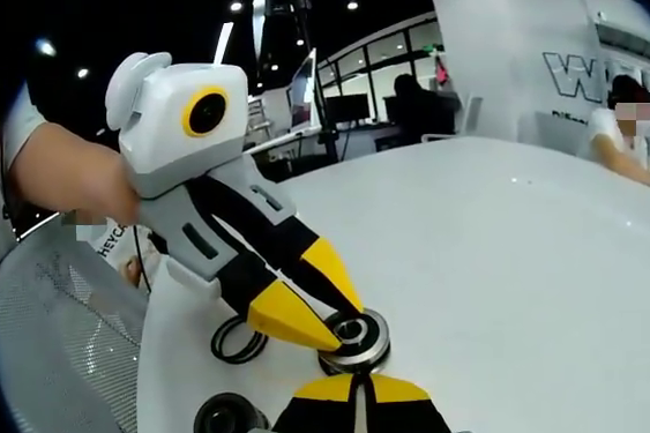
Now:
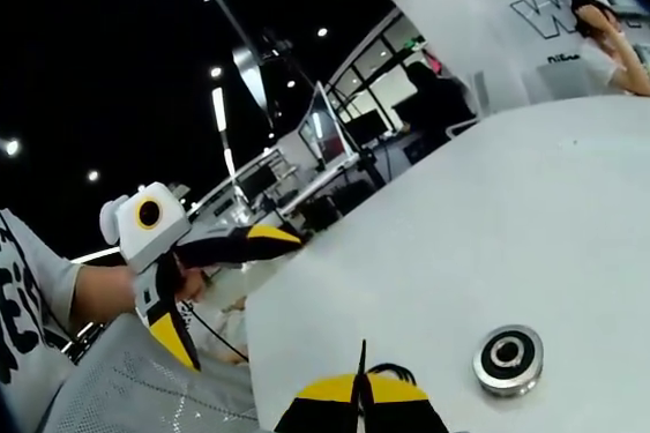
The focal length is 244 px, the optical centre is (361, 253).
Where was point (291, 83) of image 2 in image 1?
[300, 42]
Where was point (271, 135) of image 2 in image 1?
[260, 85]
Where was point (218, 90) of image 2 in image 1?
[230, 25]
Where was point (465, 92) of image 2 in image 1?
[458, 110]
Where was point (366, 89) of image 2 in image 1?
[367, 73]
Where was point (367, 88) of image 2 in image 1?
[369, 72]
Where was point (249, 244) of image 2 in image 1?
moved
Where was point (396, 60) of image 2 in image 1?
[408, 57]
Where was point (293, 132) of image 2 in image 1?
[282, 89]
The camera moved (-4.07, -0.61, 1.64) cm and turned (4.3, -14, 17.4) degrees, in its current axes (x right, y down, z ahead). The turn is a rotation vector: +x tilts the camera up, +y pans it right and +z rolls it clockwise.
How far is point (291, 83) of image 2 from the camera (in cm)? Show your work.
Same point in image 1: (300, 42)
Lens distortion: too large to triangulate
Depth ~ 333.8 cm
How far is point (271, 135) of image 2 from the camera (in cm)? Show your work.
Same point in image 1: (260, 85)
Lens distortion: too large to triangulate
Depth ~ 439.9 cm
